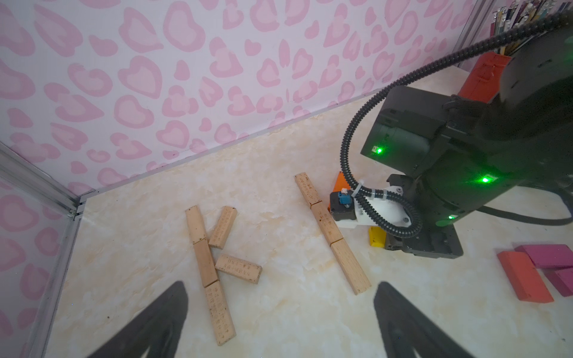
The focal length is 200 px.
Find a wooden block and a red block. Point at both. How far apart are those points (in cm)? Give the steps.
Wooden block: pixel (245, 270), depth ≈ 32.4 cm
Red block: pixel (518, 270), depth ≈ 28.3 cm
Difference across the image ≈ 39.4 cm
Depth difference = 32.4 − 28.3 = 4.1 cm
Straight-line distance = √(difference across the image² + depth difference²) = √(39.4² + 4.1²) = 39.6 cm
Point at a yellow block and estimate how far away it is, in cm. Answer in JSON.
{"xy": [379, 244], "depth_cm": 32.2}
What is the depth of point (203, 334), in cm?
29.1
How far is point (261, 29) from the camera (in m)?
0.420
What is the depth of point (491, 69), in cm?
44.9
